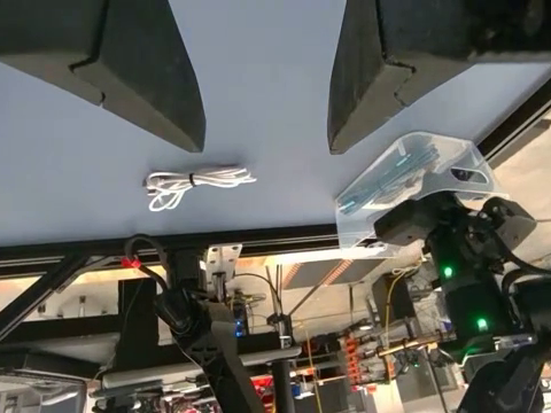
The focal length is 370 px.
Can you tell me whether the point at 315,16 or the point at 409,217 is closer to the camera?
point at 315,16
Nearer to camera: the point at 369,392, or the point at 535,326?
point at 535,326
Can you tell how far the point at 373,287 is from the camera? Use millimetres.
3651
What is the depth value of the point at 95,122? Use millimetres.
329
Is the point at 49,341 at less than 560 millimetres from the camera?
no
